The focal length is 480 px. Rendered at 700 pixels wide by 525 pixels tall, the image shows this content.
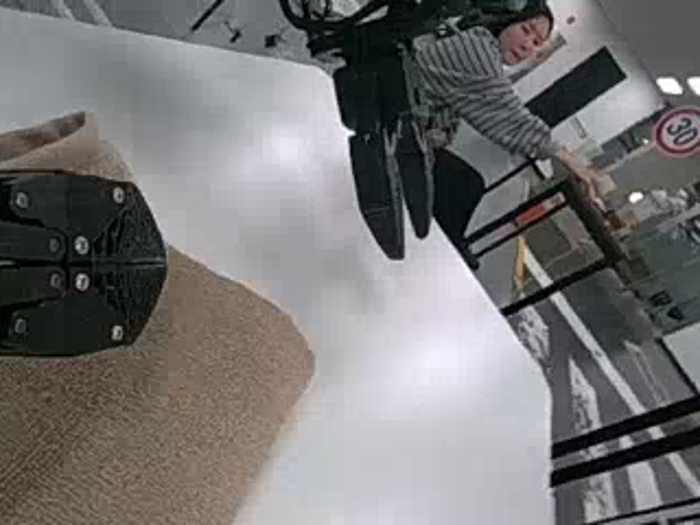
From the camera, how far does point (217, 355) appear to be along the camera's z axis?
276 millimetres

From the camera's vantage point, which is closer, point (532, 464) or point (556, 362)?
point (532, 464)

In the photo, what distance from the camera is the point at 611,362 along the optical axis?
562.8 centimetres

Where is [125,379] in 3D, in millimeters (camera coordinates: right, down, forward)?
(-111, 58, 228)

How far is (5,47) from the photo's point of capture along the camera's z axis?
0.283 metres

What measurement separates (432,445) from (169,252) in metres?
0.275

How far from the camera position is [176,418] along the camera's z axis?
237 mm

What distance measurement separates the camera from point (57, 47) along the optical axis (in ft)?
1.038

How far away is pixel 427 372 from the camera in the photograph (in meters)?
0.476

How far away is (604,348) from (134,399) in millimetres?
6420

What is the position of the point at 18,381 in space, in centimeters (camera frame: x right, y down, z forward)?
(-14.1, 5.1, 19.3)

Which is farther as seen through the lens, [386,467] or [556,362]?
[556,362]

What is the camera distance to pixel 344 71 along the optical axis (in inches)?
13.88

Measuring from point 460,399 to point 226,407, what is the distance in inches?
11.89

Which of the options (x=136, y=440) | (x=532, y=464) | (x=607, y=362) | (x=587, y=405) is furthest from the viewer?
(x=607, y=362)

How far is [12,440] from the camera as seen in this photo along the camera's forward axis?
0.182 meters

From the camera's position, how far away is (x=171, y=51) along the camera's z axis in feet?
1.392

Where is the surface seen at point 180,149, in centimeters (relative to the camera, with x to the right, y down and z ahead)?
(-13.2, -8.8, 36.2)

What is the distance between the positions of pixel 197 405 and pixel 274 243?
0.172 meters

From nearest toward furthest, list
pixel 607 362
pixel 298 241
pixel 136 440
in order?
pixel 136 440, pixel 298 241, pixel 607 362

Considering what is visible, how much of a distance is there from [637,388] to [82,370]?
22.793 feet

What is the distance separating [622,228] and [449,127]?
0.737 metres

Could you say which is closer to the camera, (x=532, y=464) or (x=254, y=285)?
(x=254, y=285)
